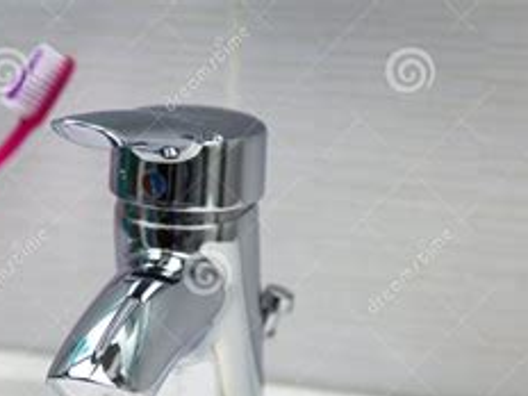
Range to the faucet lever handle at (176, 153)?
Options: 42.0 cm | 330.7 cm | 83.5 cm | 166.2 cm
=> 83.5 cm
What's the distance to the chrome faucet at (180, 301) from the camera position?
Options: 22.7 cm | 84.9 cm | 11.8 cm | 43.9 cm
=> 84.9 cm
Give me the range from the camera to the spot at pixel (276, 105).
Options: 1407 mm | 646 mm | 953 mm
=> 953 mm
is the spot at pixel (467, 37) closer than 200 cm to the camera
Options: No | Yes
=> Yes
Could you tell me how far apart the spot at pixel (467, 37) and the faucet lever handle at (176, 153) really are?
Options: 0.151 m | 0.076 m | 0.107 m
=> 0.151 m
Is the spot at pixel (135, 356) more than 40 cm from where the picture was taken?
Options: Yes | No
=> Yes
